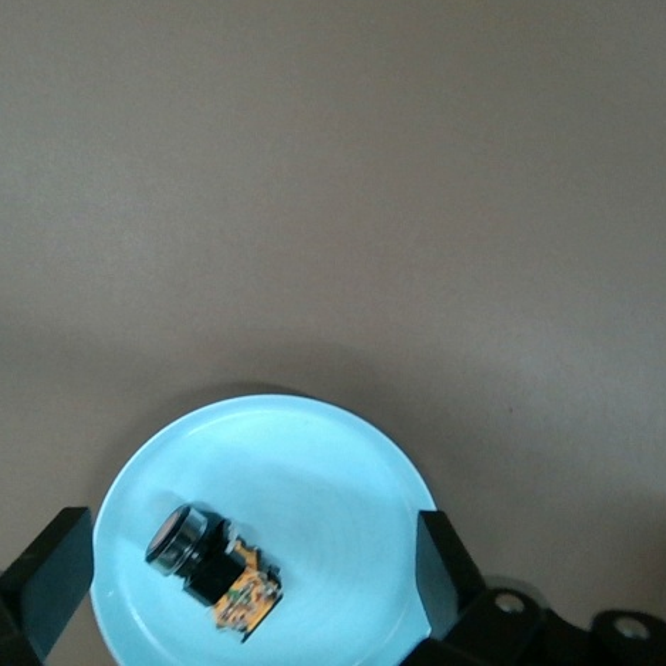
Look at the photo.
Q1. how far sideways is the blue plate located at (310, 482) from the tool tip
Use inches. Just the number. Use signs: + is right.
A1. +0.9

Q2. From the fingertips, how far forward (along the gripper axis) is the blue plate located at (310, 482) (inches)? Just the number.
A2. 5.2

